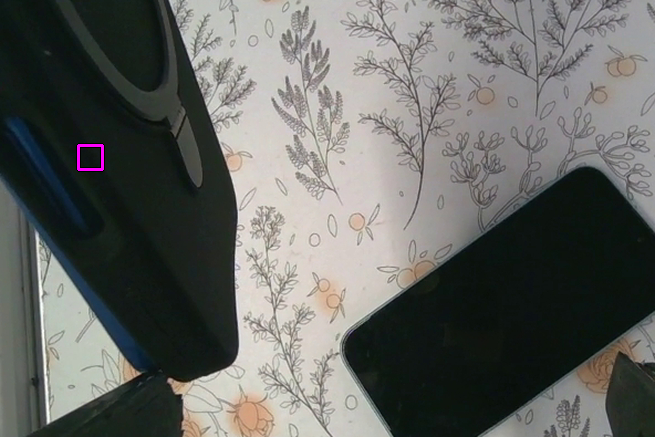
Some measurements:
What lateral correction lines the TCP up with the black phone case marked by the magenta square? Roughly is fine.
left 4cm
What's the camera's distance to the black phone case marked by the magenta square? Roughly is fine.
7cm
